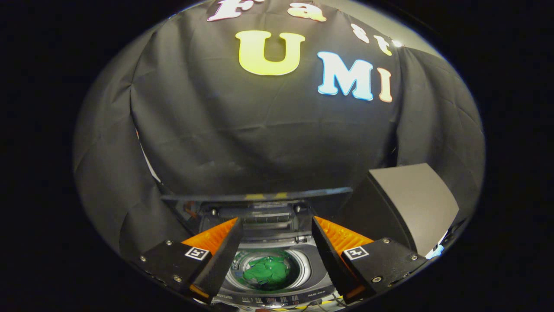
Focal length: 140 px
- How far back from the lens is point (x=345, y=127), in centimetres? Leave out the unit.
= 74.5
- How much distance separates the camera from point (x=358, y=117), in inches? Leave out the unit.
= 28.3
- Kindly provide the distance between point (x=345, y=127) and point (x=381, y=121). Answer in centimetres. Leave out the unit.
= 33.5
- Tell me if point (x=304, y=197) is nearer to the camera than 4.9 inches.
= no
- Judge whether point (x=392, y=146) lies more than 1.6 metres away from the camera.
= no
